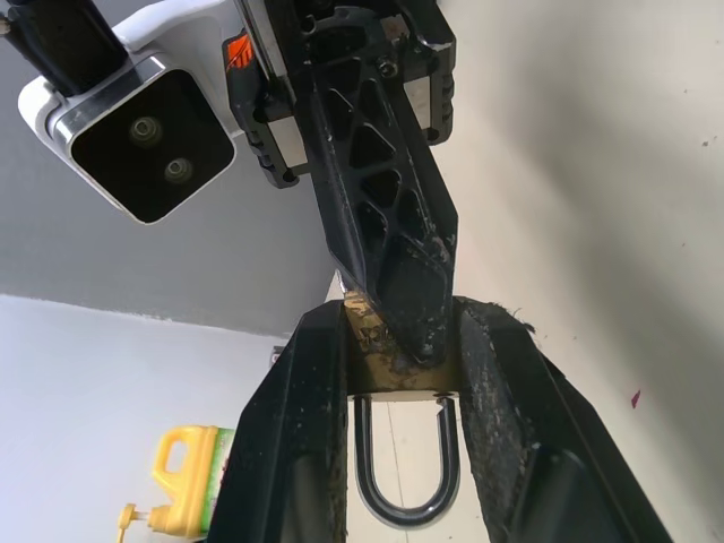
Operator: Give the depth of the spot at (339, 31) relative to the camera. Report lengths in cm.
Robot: 11.3 centimetres
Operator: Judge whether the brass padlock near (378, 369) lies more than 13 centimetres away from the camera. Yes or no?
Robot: No
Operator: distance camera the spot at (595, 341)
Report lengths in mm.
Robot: 179 millimetres
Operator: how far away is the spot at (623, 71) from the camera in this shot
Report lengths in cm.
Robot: 19.1 centimetres
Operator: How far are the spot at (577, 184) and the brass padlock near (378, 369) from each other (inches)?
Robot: 6.5 inches
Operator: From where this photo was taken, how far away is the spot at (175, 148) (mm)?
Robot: 141 millimetres
